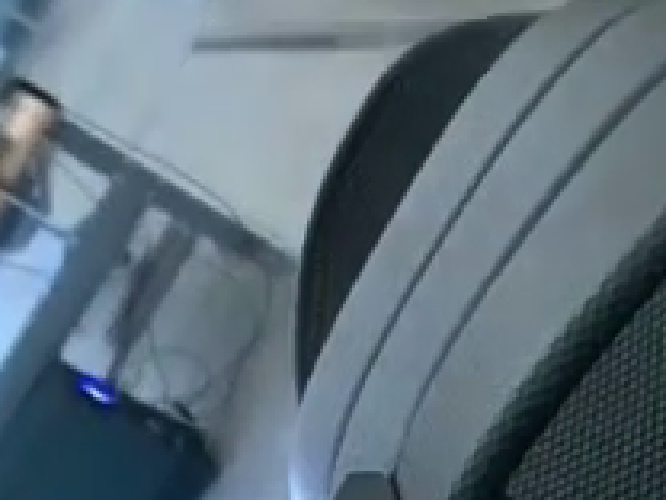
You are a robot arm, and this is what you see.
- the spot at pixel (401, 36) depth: 10 ft
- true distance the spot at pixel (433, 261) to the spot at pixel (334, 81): 10 ft
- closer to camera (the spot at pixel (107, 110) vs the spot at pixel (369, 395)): the spot at pixel (369, 395)
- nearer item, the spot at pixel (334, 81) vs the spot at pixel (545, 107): the spot at pixel (545, 107)
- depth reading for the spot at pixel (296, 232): 10 ft
